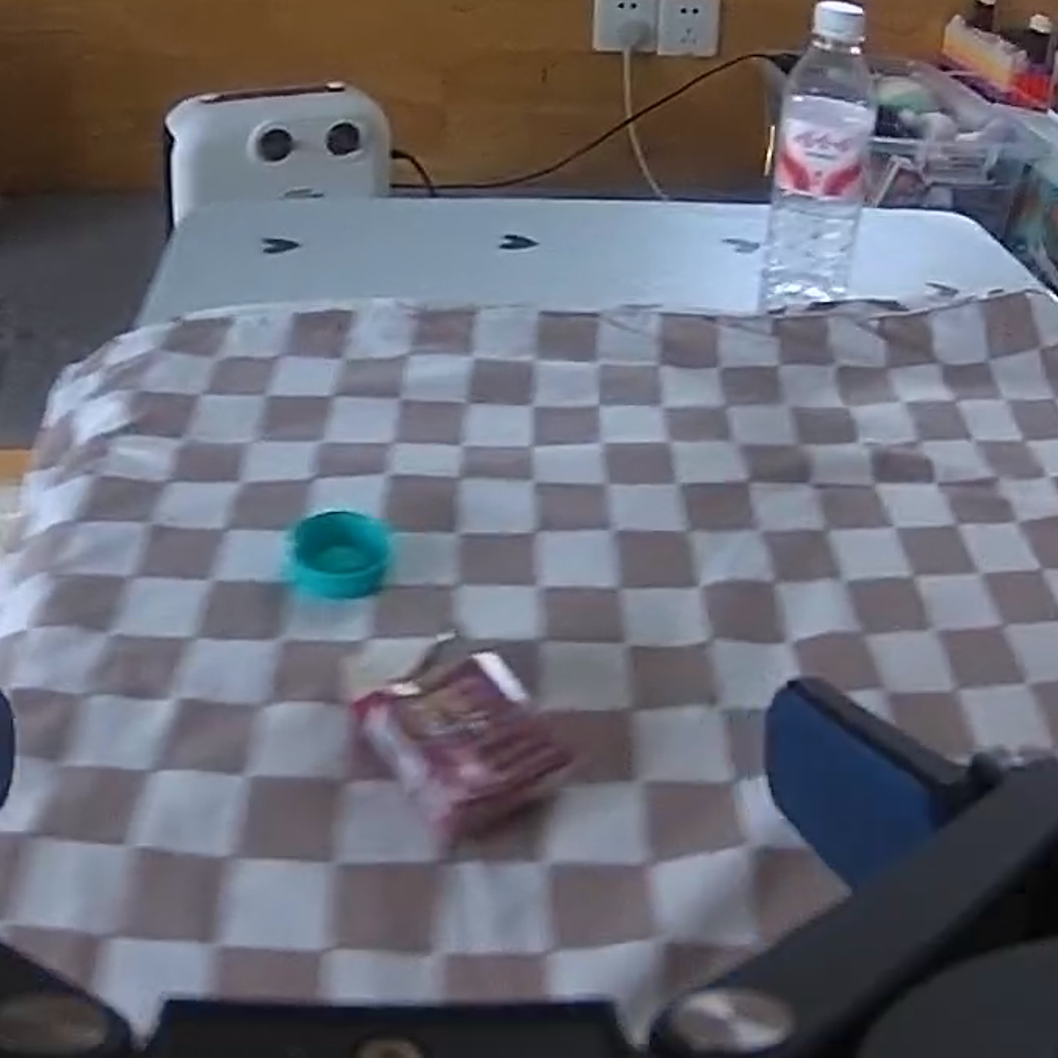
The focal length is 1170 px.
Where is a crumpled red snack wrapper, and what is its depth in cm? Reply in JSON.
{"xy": [462, 737], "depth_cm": 42.1}
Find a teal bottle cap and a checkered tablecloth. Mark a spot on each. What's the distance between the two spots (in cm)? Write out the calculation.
Teal bottle cap: pixel (337, 554), depth ≈ 54.7 cm
Checkered tablecloth: pixel (689, 476), depth ≈ 60.0 cm
Gap in the image plane ≈ 18.4 cm
Depth gap = 60.0 − 54.7 = 5.3 cm
Total distance = √(gap in the image plane² + depth gap²) = √(18.4² + 5.3²) = 19.1 cm
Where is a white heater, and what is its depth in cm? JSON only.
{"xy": [282, 155], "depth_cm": 113.3}
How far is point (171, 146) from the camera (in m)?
1.129
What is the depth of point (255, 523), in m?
0.570
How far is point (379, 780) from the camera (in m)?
0.430
